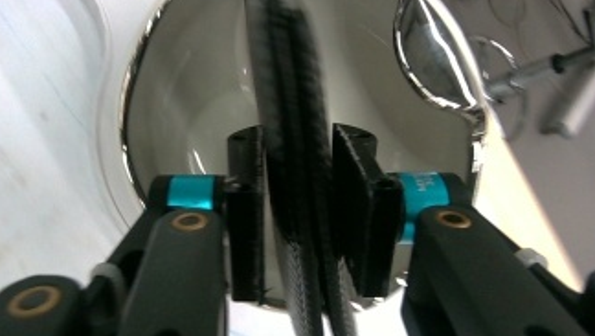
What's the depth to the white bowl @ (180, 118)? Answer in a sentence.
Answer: It's about 18.3 centimeters away.
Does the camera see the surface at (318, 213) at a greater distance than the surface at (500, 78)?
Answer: no
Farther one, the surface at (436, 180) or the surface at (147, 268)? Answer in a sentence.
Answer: The surface at (436, 180) is more distant.
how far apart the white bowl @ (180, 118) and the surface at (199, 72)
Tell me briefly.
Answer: approx 2.3 centimeters
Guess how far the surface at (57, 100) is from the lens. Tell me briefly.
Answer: Somewhere near 17.9 centimeters.
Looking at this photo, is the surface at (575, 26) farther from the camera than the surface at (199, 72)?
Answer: yes
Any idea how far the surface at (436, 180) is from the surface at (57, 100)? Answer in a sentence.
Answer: My estimate is 17.1 centimeters.
